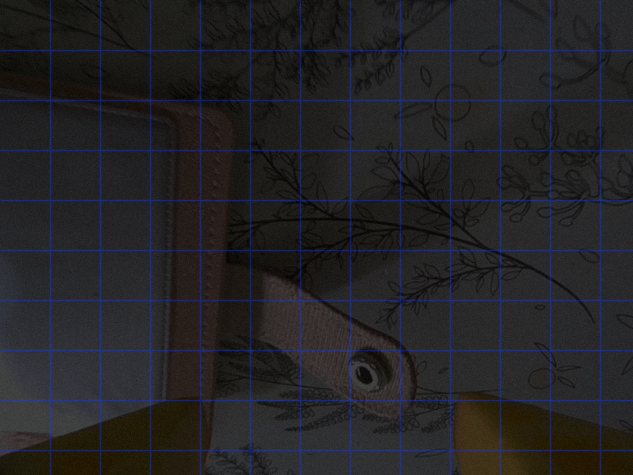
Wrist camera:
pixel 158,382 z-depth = 125 millimeters
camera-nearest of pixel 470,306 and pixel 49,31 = Pixel 49,31
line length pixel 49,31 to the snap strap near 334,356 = 103 millimeters
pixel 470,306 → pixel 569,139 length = 52 millimeters
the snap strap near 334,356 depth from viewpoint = 114 millimeters
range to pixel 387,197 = 119 millimeters
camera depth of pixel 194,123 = 102 millimeters
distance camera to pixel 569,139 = 114 millimeters
